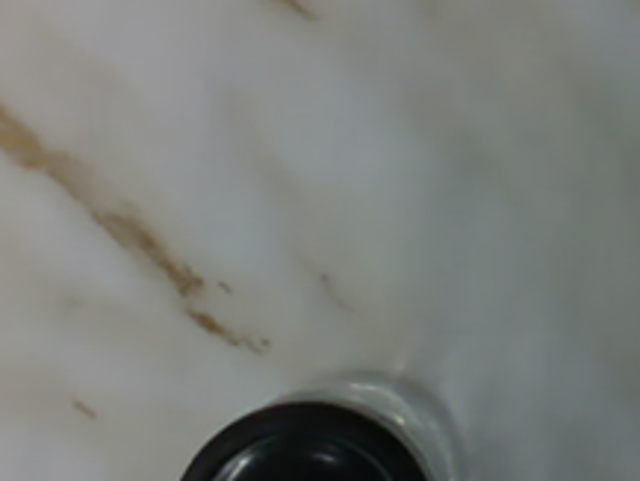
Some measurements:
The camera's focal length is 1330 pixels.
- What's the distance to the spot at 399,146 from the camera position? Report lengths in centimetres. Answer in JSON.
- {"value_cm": 43.5}
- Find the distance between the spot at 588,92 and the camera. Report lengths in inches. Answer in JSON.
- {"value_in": 16.8}
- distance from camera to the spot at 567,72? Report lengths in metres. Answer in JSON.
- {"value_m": 0.427}
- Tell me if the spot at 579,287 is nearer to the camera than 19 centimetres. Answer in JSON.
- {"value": false}
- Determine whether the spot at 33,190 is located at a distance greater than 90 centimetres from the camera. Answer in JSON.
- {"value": false}
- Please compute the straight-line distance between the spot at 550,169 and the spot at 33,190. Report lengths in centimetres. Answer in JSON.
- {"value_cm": 16.7}
